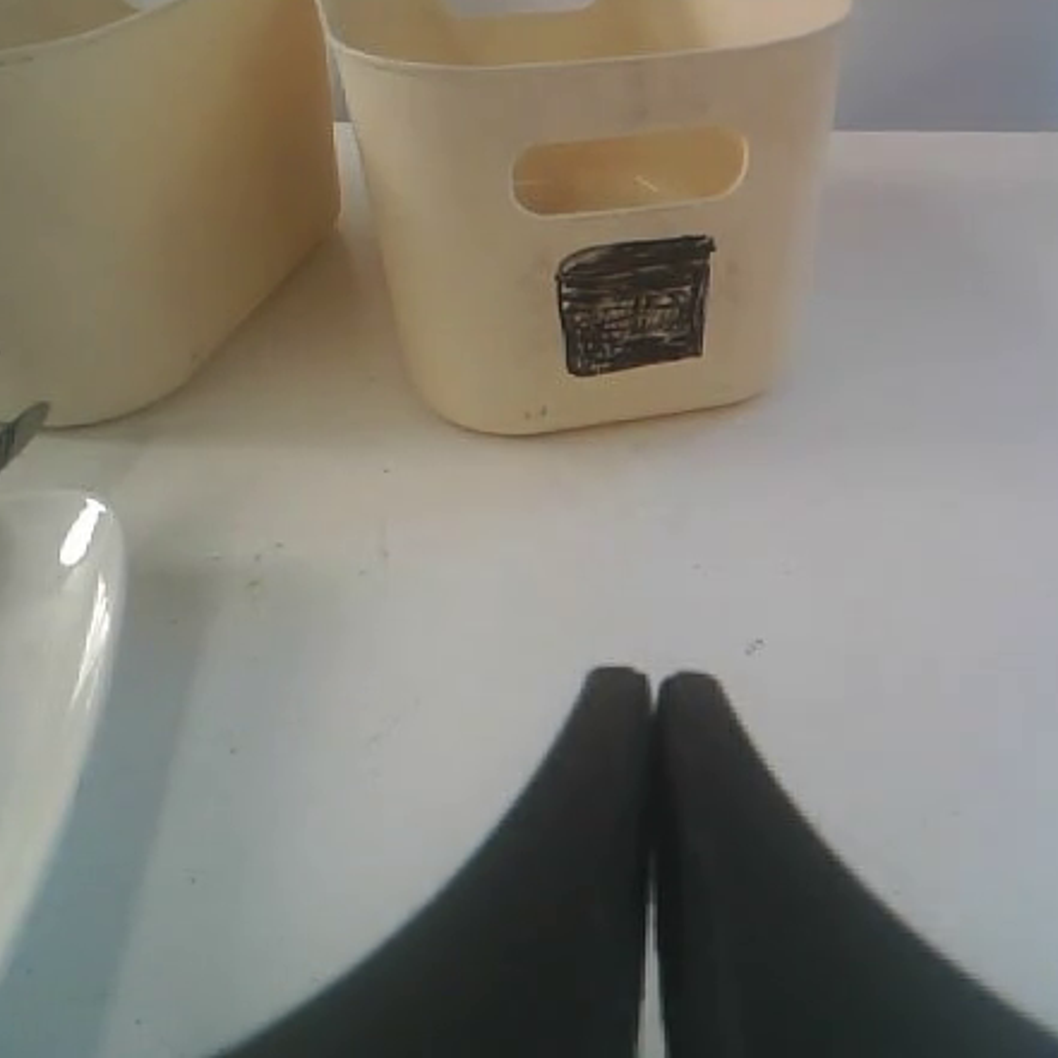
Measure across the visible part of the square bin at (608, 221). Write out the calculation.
Physical span ≈ 15.3 cm
Opposite edges: (365, 171), (816, 171)
Apparent span = 816 - 365 = 451 px
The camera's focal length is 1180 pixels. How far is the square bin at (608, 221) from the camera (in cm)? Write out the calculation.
Depth = focal length × physical span / apparent span = 1180 × 15.3 / 451 = 40.0 cm
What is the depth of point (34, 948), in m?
0.29
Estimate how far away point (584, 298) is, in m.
0.42
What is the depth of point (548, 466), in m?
0.44
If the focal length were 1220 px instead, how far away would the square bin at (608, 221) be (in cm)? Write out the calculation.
Depth = focal length × physical span / apparent span = 1220 × 15.3 / 451 = 41.4 cm
